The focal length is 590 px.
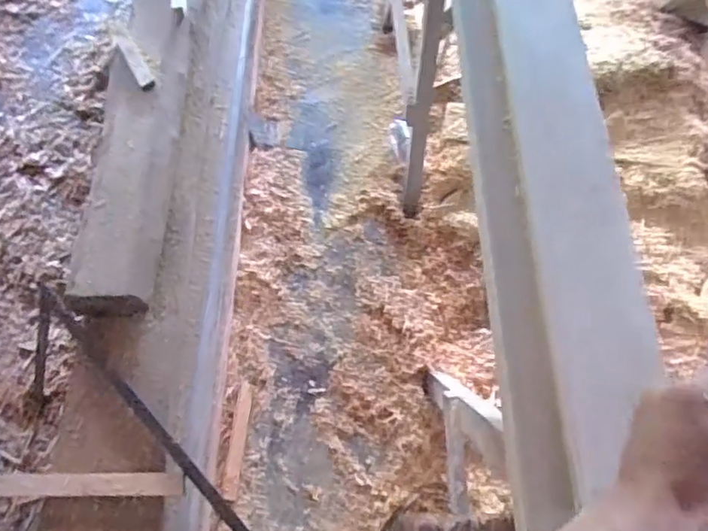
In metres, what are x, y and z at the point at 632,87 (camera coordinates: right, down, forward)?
(0.750, -0.480, 1.610)

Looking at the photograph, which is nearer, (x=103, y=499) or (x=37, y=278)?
(x=103, y=499)

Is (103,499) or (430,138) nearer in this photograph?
(103,499)

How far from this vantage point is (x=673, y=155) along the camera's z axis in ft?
5.19

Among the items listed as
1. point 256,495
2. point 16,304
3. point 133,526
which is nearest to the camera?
point 133,526

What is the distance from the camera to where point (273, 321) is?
4.715ft

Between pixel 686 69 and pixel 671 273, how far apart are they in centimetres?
62.5

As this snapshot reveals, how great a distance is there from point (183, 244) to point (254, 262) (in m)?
0.34

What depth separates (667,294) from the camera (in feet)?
4.74

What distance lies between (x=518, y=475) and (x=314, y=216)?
112.2 centimetres

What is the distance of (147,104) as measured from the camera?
1.19 meters

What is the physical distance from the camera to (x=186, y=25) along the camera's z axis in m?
1.29

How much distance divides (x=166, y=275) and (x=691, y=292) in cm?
121.6

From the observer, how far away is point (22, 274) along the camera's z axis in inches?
56.37

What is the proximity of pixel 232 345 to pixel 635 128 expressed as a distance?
1.21 m

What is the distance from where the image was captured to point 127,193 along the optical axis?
43.97 inches

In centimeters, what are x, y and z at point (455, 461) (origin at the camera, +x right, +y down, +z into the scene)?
(17.9, 34.7, 104.5)

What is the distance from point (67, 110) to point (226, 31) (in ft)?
1.84

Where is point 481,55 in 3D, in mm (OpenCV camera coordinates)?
(163, -268, 756)

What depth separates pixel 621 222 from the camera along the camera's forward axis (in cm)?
63.9

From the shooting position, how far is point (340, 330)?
4.745 feet

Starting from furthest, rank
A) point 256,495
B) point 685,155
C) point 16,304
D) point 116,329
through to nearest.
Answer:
point 685,155 → point 16,304 → point 256,495 → point 116,329

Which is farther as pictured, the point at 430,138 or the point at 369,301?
the point at 430,138
